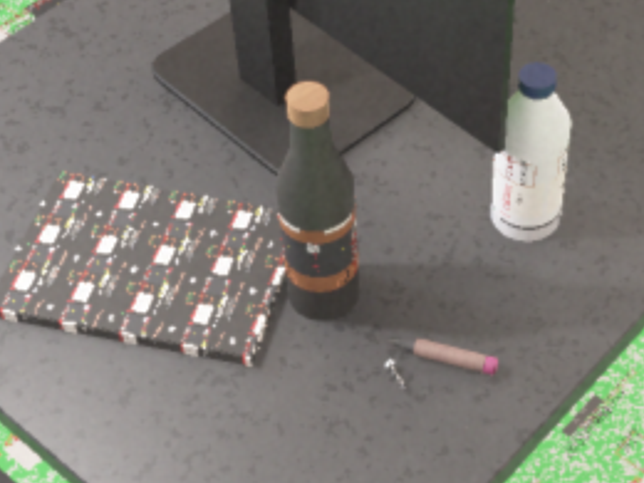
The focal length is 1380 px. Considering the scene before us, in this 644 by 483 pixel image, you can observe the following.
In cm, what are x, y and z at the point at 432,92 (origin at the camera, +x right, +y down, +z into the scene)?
(9.0, -12.2, 112.5)

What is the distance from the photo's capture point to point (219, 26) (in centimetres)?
137.4

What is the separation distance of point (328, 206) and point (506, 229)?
0.704ft

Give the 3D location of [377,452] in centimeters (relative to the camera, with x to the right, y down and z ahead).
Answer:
(4.3, 16.1, 106.6)

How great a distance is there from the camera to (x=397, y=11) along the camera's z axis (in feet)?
3.593

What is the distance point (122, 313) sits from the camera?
1.150 metres

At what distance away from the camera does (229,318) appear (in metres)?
1.140

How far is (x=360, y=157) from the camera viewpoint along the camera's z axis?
126.4 centimetres

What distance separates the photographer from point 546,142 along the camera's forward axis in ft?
3.599

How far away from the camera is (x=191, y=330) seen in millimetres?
1134

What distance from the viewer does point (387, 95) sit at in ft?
4.264

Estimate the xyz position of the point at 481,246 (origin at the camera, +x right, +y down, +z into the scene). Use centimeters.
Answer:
(13.9, 0.4, 118.9)

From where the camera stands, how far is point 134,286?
1.167 metres
